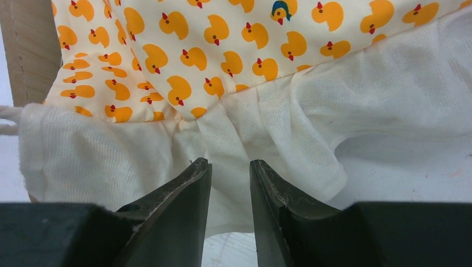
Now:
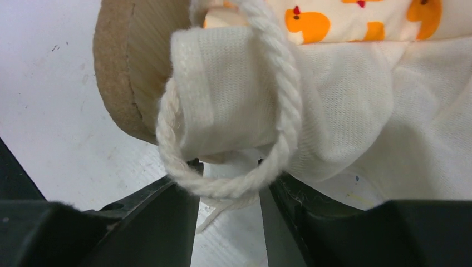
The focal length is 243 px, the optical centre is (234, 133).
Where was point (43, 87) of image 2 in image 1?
[28, 199]
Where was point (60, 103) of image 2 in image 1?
hidden
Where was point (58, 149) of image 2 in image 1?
hidden
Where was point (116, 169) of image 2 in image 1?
hidden
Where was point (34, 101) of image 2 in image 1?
hidden
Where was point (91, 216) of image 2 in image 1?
on the gripper
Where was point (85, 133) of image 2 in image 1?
hidden
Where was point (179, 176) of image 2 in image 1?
moved
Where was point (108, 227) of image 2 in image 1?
on the gripper
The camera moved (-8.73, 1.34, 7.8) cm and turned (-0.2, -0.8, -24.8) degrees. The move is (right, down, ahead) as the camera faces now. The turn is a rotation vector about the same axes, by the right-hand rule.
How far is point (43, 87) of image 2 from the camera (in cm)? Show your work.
In image 1: (28, 199)
Lens distortion: small
With the camera's turn undone = (28, 199) rotated by (0.2, 0.8, 24.8) degrees = (25, 107)
Shift in y = 107 - 87 = 20 px
Pixels from centre = 107 - 133 = -26 px
Depth = (focal length * move down - pixels from centre * move ahead) / shift = (243 * 1.34 - (-26) * 7.8) / 20 = (325.62 - (-202.8)) / 20 = 528.42 / 20 = 26.4 cm
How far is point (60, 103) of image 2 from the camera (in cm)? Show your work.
In image 1: hidden, so can't triangulate
Estimated depth ~ 25.5 cm
